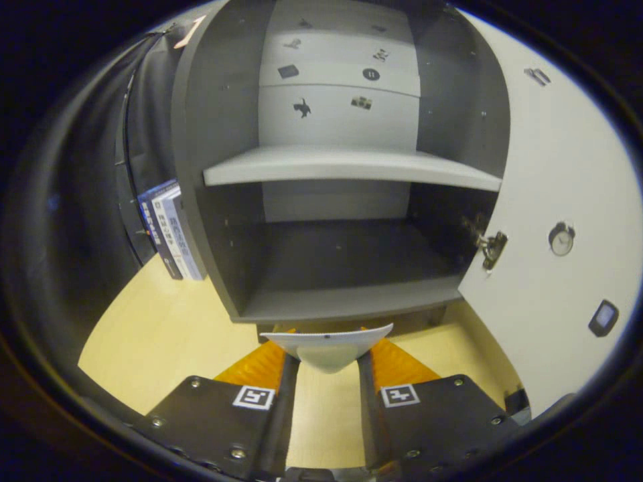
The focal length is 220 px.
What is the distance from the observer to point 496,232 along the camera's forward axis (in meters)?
0.22

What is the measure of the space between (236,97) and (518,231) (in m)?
0.42

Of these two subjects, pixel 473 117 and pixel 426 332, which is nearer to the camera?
pixel 473 117

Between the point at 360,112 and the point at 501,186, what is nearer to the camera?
the point at 501,186

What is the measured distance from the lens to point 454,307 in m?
0.41

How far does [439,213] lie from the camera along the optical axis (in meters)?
0.39

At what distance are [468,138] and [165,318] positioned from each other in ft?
2.35

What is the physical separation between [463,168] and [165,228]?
594 mm

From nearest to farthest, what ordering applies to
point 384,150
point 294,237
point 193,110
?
point 193,110
point 384,150
point 294,237

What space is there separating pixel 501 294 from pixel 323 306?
0.794 feet

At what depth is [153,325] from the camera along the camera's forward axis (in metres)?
0.35

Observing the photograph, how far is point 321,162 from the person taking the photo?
0.19m

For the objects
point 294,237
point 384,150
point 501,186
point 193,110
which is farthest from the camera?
point 294,237

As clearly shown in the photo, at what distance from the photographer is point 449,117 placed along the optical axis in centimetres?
28.9

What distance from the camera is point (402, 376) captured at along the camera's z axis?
77mm

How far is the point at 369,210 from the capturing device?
53.6 centimetres

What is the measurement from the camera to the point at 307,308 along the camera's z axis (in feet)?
0.92

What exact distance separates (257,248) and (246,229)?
0.07m

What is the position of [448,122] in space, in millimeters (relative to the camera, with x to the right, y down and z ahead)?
(229, -255, 298)

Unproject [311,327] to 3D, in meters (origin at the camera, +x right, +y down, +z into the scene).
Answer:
(-0.022, 0.192, 0.395)

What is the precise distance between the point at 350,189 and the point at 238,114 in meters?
0.32

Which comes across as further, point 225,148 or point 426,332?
point 426,332

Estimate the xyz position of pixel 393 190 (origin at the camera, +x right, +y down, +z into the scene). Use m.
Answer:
(0.176, -0.145, 0.510)
